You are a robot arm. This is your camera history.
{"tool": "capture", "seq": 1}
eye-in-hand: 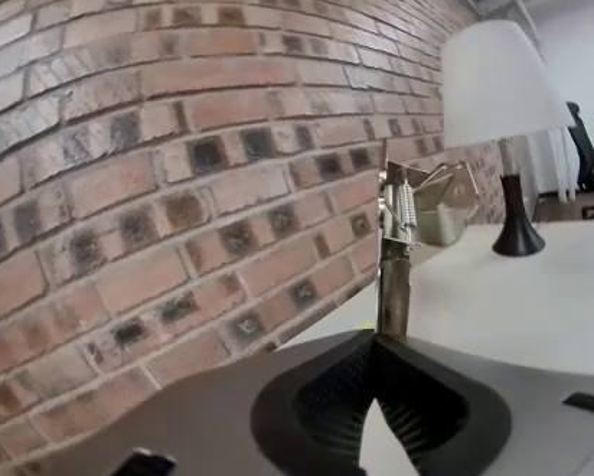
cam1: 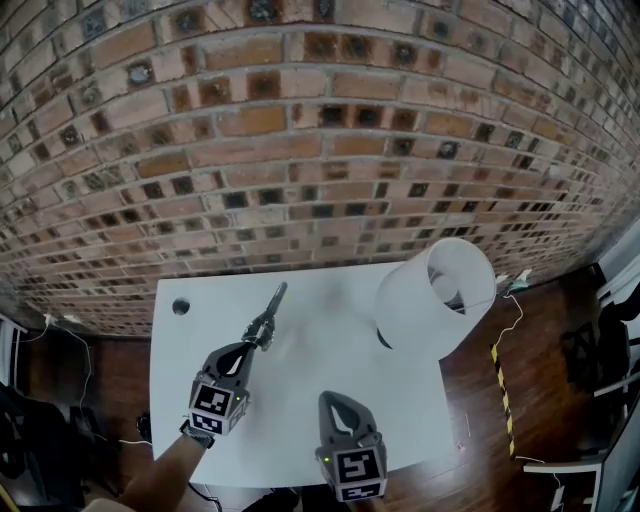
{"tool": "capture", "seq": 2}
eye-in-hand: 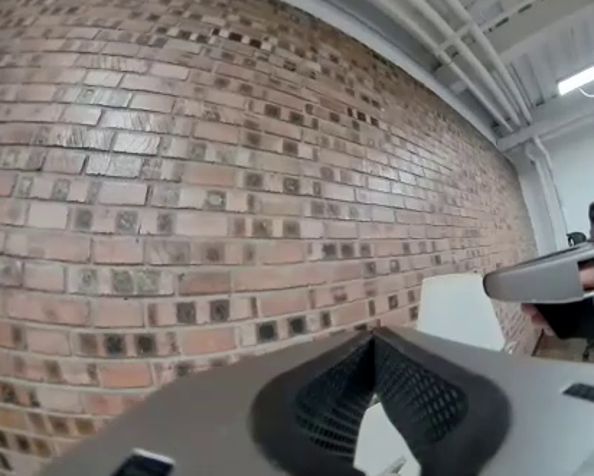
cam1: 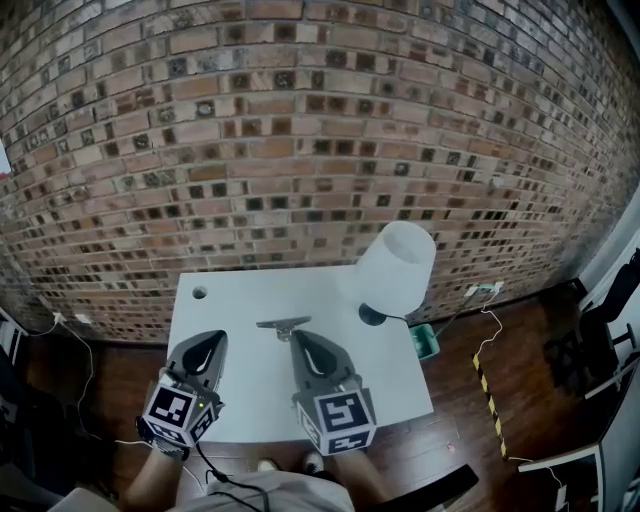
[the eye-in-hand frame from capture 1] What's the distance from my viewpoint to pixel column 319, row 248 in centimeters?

35.4

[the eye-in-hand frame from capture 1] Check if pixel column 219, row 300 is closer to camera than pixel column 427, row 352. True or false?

false

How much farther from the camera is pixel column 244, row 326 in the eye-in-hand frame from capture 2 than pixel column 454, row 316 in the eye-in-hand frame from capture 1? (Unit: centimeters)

26.4

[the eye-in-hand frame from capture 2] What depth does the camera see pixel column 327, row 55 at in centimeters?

72.8

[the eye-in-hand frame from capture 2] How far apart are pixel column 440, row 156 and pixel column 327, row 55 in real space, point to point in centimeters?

75.5

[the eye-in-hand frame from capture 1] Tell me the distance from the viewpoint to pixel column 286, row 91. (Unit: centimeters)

31.9

